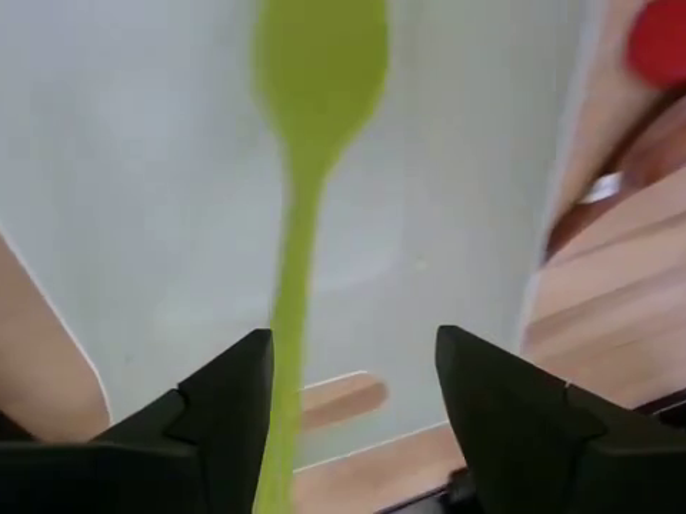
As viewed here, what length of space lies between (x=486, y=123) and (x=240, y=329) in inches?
5.83

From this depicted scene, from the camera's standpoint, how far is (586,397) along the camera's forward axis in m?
0.072

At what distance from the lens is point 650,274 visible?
30.4 centimetres

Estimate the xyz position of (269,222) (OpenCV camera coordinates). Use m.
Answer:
(-0.032, -0.015, 0.197)

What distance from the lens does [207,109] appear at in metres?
0.159

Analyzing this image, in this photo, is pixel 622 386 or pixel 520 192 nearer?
pixel 520 192

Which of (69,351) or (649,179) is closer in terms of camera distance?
(69,351)

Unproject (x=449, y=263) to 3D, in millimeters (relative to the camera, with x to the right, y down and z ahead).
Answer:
(55, 3, 245)

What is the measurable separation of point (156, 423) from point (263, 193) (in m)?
0.135

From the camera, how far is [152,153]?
16.4cm

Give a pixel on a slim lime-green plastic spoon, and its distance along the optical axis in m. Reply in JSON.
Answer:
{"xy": [303, 200], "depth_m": 0.195}

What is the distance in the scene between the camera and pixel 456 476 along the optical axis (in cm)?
42.9

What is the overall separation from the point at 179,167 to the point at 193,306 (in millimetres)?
72

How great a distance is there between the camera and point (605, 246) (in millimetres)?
274

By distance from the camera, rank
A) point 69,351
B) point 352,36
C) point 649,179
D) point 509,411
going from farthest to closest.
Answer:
point 649,179
point 69,351
point 352,36
point 509,411

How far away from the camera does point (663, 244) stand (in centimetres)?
28.7

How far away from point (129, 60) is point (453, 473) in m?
0.423

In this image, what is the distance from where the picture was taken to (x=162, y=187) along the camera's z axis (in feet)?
0.568
